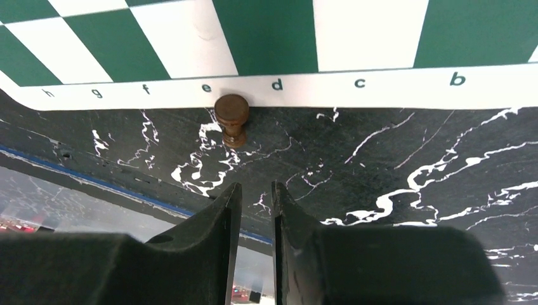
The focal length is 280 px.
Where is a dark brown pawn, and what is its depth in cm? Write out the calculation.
Location: (230, 104)
Edge pixels: (218, 121), (246, 121)
Span in the image = 246 - 218 = 28 px
True span: about 1.4 cm
Distance from the camera = focal length * true span / span in the image = 280 * 1.4 / 28 = 14.0 cm
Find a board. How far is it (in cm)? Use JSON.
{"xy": [98, 54], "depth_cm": 13.6}
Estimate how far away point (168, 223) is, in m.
0.358
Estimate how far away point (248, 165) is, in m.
0.198
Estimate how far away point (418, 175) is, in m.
0.167
